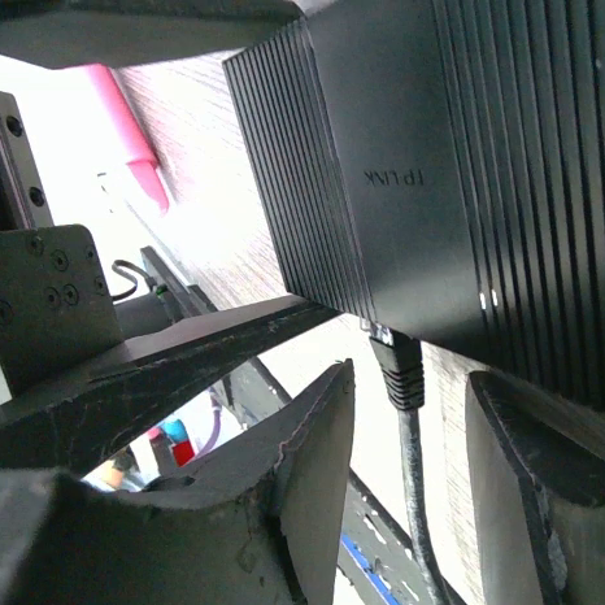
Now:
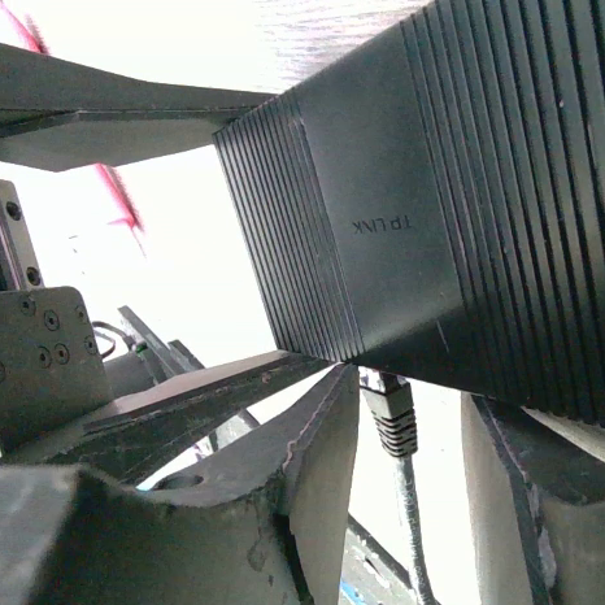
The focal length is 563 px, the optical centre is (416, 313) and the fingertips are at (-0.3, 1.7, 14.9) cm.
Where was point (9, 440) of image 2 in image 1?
[18, 382]
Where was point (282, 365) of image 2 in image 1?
[290, 314]
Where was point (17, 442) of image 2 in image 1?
[26, 383]
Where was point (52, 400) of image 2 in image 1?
[61, 341]
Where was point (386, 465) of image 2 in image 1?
[392, 417]
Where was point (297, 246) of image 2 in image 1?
[308, 189]
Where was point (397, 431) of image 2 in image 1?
[405, 385]
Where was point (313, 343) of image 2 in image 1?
[322, 292]
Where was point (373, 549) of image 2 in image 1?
[373, 506]
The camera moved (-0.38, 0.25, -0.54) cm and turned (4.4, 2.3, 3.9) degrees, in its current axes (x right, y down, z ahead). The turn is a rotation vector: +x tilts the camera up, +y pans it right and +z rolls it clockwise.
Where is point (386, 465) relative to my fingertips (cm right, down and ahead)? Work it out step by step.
In image 1: (392, 417)
Lens distortion: small
Without the rotation = (392, 417) rotated by (-4.4, -2.3, -3.9) degrees = (377, 465)
Disparity in x = 377 - 386 = -9 px, too small to triangulate
Depth by eye ≈ 21.3 cm
Right of the camera = (x - centre x) × depth / focal length = (386 - 416) × 21.3 / 563 = -1.1 cm
Down from the camera = (y - centre y) × depth / focal length = (465 - 313) × 21.3 / 563 = 5.8 cm
Offset = (right, down, depth) - fingertips = (-1.1, 5.8, 21.3) - (-0.3, 1.7, 14.9) = (-0.8, 4.1, 6.4) cm
Between the fingers? no
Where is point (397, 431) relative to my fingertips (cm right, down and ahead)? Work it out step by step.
In image 1: (405, 385)
Lens distortion: small
Without the rotation = (405, 385) rotated by (-4.4, -2.3, -3.9) degrees = (389, 431)
Disparity in x = 389 - 397 = -8 px, too small to triangulate
Depth by eye ≈ 15.4 cm
Right of the camera = (x - centre x) × depth / focal length = (397 - 416) × 15.4 / 563 = -0.5 cm
Down from the camera = (y - centre y) × depth / focal length = (431 - 313) × 15.4 / 563 = 3.2 cm
Offset = (right, down, depth) - fingertips = (-0.5, 3.2, 15.4) - (-0.3, 1.7, 14.9) = (-0.2, 1.5, 0.5) cm
Between the fingers? maybe
